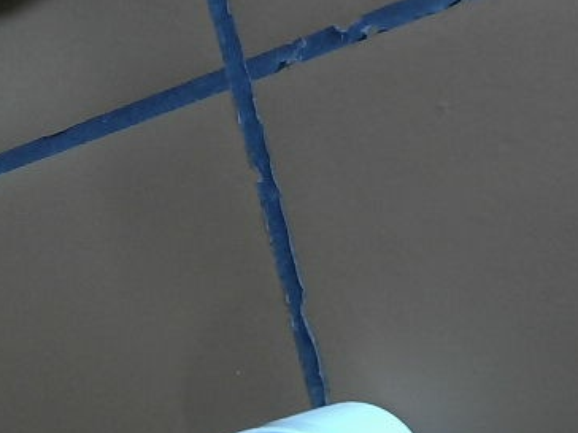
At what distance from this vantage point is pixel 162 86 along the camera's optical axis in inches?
12.92

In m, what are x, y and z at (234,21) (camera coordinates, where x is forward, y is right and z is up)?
(0.315, -0.023, 0.083)

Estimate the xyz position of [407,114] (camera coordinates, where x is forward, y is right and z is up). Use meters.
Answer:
(0.286, 0.047, 0.040)

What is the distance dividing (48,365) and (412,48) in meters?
0.219

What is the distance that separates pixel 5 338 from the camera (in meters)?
0.359

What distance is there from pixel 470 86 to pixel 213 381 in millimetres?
163

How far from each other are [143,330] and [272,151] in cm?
9.9

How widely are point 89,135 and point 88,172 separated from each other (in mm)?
17

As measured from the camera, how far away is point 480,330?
27.5cm

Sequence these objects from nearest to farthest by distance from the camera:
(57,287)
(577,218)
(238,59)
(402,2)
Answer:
(577,218)
(402,2)
(238,59)
(57,287)

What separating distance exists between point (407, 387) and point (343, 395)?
0.088 ft

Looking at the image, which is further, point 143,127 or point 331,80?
point 143,127

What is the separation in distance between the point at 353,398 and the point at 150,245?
112 millimetres

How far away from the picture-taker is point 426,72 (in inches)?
11.17

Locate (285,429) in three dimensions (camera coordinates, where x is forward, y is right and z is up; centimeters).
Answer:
(21.8, -0.1, -6.3)

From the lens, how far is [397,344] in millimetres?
287

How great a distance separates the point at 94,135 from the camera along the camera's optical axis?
1.120 ft

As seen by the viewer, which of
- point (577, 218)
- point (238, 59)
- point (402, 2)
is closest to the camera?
point (577, 218)

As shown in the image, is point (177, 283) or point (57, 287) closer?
point (177, 283)

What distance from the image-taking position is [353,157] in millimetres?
295

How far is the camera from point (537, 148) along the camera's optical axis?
0.267m

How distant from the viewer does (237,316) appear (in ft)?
1.027

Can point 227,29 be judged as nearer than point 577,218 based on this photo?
No
